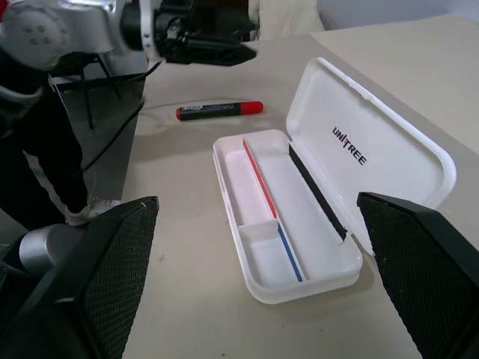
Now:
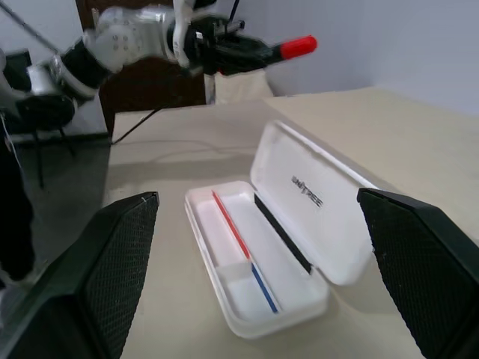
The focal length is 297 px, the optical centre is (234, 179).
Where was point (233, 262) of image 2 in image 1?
[258, 221]
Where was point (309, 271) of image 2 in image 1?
[343, 238]
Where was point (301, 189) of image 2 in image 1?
[343, 143]
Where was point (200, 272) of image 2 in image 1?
[223, 229]
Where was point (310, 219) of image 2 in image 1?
[350, 179]
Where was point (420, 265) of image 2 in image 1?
on the gripper
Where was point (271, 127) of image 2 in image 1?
[312, 67]
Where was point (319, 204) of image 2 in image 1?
[361, 161]
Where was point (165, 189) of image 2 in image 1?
[195, 136]
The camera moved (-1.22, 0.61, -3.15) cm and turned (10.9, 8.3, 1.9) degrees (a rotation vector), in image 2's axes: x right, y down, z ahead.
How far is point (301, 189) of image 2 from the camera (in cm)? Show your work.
In image 1: (343, 143)
Lens distortion: small
Corrected for the turn = (343, 143) rotated by (-10.9, -8.3, -1.9) degrees = (296, 197)
Disparity in y = 197 − 189 = 8 px, too small to triangulate
Depth by eye ≈ 28.3 cm
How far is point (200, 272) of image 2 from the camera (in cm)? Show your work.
In image 1: (223, 229)
Lens distortion: small
Corrected for the turn = (223, 229) rotated by (-10.9, -8.3, -1.9) degrees = (180, 292)
Disparity in x = 180 − 200 = -20 px
Pixels from centre = 180 − 234 = -54 px
Depth = (focal length × move right − pixels from centre × move ahead) ÷ disparity = (297 × (-1.22) − (-54) × (-3.15)) ÷ (-20) = (-362.34 − 170.1) ÷ (-20) = -532.44 ÷ (-20) = 26.6 cm
